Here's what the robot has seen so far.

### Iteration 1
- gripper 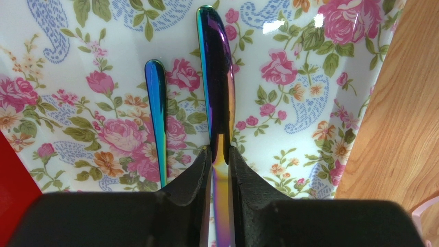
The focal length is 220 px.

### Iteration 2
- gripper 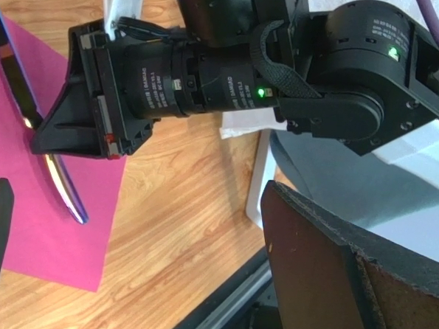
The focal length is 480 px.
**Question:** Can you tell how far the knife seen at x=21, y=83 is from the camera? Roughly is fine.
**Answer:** about 0.37 m

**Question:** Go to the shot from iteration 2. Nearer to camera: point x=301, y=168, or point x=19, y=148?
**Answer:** point x=19, y=148

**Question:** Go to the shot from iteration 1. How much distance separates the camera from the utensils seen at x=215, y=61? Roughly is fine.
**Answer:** about 0.12 m

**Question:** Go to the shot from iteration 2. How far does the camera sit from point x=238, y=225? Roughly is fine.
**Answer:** about 0.70 m

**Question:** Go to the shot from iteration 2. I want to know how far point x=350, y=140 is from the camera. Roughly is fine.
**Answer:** about 0.29 m

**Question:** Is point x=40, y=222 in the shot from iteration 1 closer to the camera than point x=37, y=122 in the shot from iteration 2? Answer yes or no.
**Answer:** yes

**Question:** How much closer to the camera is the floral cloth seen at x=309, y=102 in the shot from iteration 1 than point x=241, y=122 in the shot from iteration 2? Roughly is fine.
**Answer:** 0.47 m

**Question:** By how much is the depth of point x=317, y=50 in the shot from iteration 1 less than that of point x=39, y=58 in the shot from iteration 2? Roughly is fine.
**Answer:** 0.29 m

